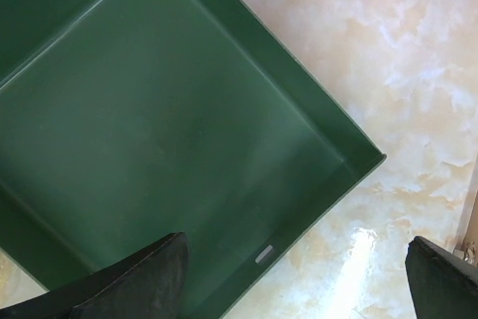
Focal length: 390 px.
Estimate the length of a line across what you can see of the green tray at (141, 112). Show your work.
Real size: about 18.1 cm
Opposite edges: (10, 255), (252, 14)
Size in the image = sqrt((252 - 10)^2 + (255 - 14)^2) = 342 px
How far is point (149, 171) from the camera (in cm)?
26.0
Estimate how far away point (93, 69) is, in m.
0.250
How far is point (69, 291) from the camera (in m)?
0.090
